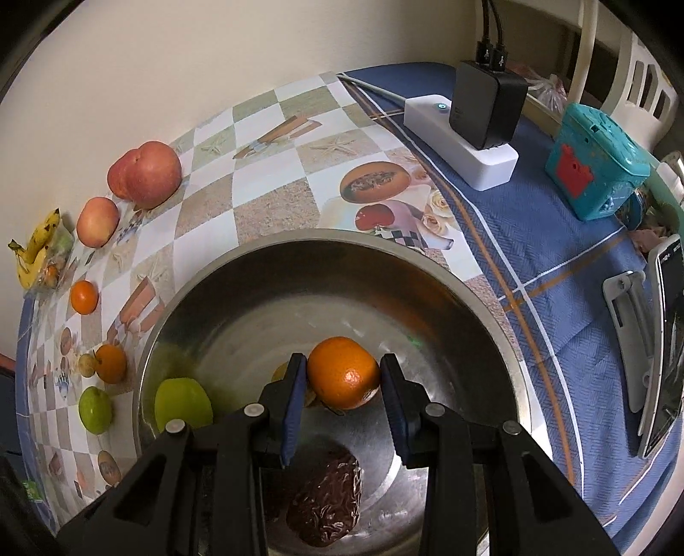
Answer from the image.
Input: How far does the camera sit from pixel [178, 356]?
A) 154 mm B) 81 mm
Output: A
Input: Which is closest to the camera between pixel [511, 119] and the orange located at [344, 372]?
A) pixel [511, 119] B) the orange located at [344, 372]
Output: B
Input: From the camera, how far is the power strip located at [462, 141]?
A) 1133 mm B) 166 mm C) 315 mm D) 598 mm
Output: B
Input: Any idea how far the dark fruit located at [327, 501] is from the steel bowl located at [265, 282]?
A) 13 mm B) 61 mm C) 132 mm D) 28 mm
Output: C
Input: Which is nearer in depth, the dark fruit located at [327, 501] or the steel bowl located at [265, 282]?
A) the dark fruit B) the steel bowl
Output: A
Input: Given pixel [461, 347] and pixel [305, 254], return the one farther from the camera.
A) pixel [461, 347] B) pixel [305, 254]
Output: B
